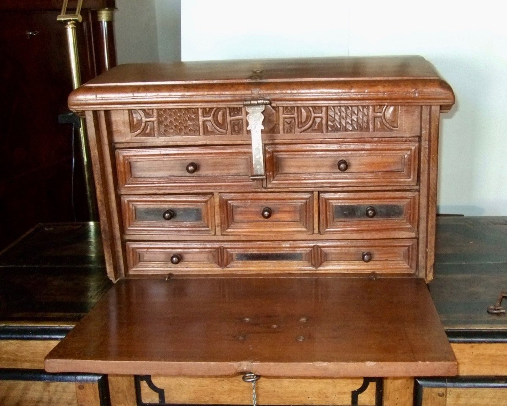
Of the carved wooden panel near (x=272, y=122) and the black electrical cord near (x=72, y=173), the one farther from the camera is the black electrical cord.
From where the picture was taken, the cabinet top lid near (x=266, y=83) is about 4.3 feet away.
Looking at the metal rod near (x=82, y=129) and the wooden travel cabinet near (x=264, y=220), what sits nearer the lens is the wooden travel cabinet.
Along the camera's viewing axis, the spot at (x=391, y=208) is 4.5 feet out.
